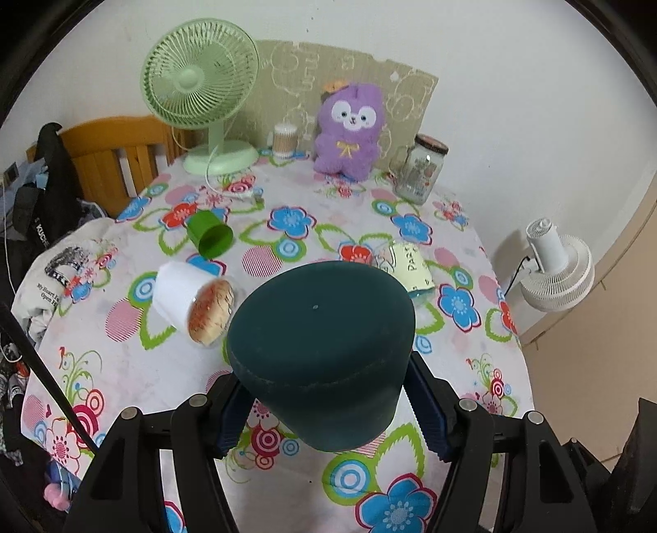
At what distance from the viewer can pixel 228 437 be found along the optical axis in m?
0.068

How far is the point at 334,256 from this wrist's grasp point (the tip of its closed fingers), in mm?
235

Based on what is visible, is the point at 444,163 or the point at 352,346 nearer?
the point at 352,346

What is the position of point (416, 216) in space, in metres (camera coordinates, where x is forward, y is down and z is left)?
(0.474, -0.140, -0.172)

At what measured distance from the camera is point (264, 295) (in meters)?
0.089

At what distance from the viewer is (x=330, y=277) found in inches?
3.52

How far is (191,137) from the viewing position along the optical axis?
1.647 feet

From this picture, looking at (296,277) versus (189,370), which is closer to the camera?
(296,277)

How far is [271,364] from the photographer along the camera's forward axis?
67 mm

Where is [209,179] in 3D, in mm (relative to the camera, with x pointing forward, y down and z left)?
(430, -212, 243)

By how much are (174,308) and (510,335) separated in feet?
1.499

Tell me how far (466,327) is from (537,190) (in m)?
0.629

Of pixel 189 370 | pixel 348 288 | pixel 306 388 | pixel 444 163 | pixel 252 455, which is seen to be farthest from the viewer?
pixel 444 163

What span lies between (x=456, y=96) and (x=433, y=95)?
0.060 metres

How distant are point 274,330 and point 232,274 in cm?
25.0

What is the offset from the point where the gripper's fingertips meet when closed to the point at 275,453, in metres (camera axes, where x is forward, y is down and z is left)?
(0.058, 0.117, 0.050)

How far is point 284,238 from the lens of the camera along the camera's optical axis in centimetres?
35.8

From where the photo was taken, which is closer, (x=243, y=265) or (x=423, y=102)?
(x=243, y=265)

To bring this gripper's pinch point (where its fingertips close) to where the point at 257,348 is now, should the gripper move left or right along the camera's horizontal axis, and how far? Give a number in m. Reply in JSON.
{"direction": "left", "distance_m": 0.022}

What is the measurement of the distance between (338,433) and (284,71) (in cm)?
63.4

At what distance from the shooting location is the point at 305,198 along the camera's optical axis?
435 mm

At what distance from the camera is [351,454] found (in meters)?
0.200

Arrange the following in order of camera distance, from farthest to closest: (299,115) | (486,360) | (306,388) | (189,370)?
(299,115) → (486,360) → (189,370) → (306,388)

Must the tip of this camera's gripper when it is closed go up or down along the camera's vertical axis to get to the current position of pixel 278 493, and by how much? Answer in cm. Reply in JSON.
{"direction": "down", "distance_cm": 14.9}

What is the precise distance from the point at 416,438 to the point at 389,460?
0.126 feet

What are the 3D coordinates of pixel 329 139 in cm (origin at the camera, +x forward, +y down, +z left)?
(45.6, -30.2, 0.3)

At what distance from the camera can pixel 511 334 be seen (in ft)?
1.086
